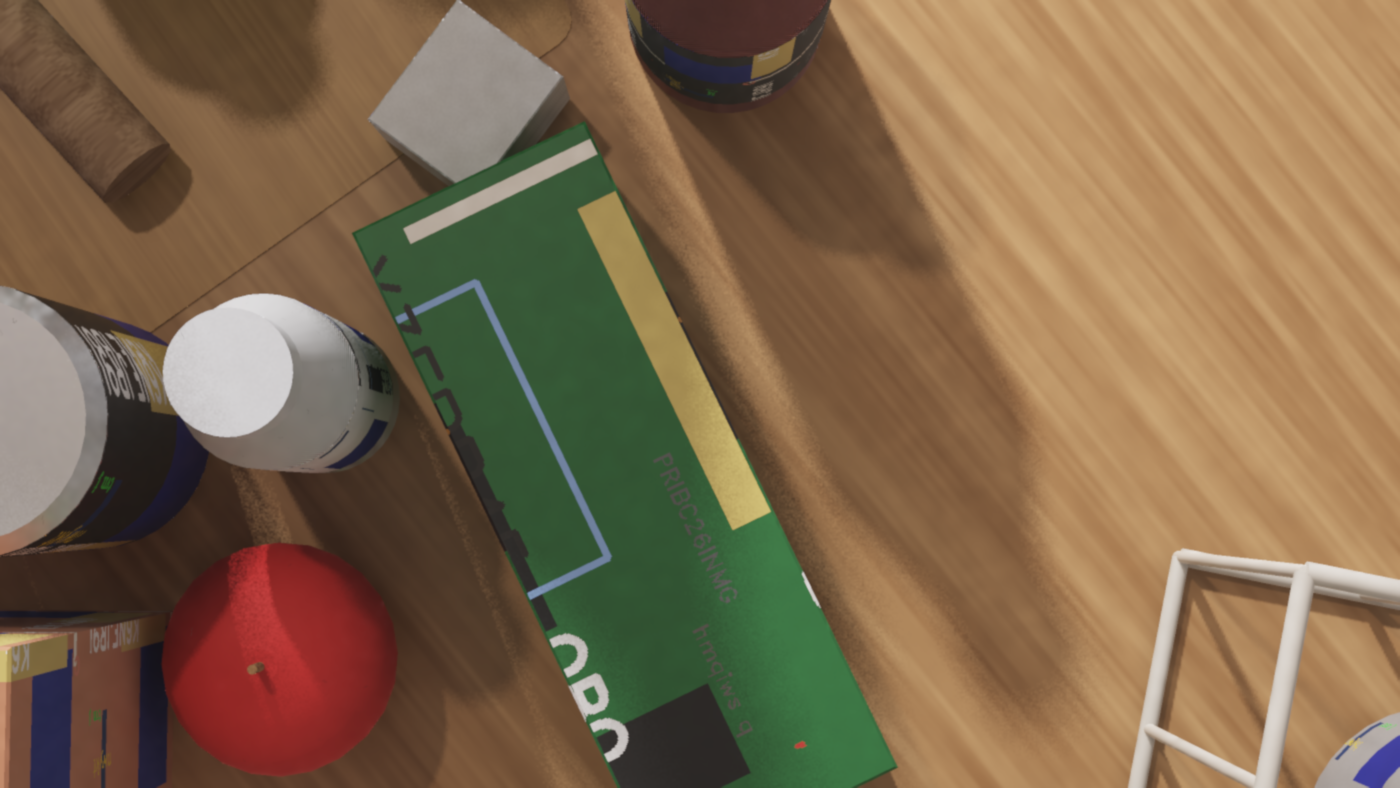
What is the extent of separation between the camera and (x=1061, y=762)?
64.6cm

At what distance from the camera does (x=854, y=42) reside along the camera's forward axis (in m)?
0.66

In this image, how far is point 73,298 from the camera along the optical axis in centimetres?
65.1

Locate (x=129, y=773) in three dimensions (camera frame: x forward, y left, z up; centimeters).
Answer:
(59.6, 15.2, -10.1)

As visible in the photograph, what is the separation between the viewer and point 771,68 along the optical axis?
0.60 metres

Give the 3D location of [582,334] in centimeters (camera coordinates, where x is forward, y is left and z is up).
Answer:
(57.9, 3.0, 1.5)

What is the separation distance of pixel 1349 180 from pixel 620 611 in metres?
0.25

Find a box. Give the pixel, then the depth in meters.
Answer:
(618, 481), 0.578 meters

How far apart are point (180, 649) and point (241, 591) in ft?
0.07

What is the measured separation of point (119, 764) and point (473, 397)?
0.13 m

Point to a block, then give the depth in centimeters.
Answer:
(469,99), 61.9 centimeters

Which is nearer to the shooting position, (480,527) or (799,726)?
(799,726)

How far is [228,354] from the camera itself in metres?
0.52

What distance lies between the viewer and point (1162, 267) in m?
0.65

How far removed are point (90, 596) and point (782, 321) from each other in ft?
0.71

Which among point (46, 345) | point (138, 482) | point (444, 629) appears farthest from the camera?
point (444, 629)

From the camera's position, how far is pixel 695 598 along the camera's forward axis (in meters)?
0.58

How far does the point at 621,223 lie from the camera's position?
1.905 feet

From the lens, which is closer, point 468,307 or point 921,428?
point 468,307
